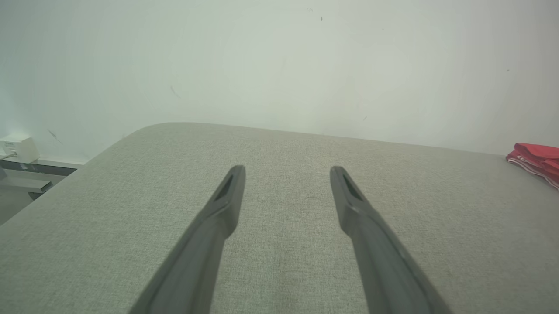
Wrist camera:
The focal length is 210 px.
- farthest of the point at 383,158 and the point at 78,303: The point at 383,158.
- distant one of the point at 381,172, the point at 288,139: The point at 288,139.
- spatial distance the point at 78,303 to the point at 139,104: 62.8 cm.
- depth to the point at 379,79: 60.3 cm.
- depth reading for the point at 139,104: 64.0 cm.
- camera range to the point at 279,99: 63.6 cm.
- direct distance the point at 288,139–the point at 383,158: 18.6 cm.
